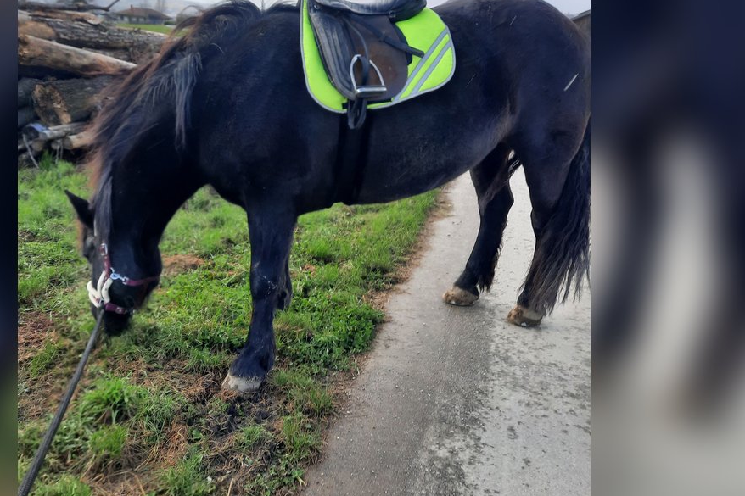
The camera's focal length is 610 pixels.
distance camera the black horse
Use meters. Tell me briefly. 2.00 m or so.
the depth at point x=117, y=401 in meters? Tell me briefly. 1.95 m, roughly.
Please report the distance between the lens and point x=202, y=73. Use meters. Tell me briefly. 1.99 m, roughly.
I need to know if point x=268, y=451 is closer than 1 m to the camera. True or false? false
